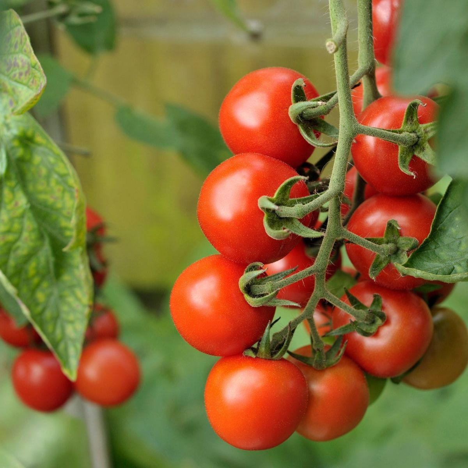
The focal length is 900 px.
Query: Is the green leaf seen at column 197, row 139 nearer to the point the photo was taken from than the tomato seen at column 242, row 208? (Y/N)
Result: N
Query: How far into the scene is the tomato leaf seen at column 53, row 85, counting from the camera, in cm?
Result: approx. 45.5 cm
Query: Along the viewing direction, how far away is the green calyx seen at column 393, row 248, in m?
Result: approx. 0.287 m
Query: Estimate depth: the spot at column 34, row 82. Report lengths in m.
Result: approx. 0.299 m
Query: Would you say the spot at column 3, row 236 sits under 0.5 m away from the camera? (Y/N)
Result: Y
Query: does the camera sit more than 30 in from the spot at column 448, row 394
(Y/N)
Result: N
